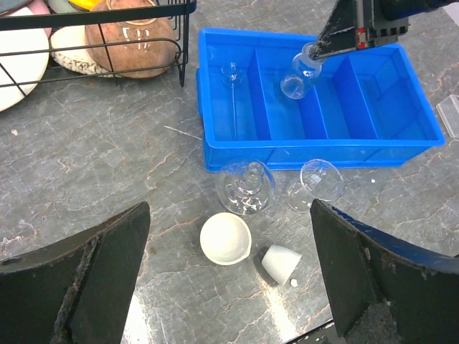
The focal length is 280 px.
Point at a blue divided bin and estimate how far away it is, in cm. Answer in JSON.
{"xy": [366, 116], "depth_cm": 43.2}
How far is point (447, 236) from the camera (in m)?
0.438
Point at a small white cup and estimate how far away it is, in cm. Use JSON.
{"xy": [280, 261], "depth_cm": 33.9}
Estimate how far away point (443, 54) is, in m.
0.624
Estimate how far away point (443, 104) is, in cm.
54.0
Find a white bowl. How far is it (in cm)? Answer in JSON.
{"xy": [225, 233], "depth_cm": 36.0}
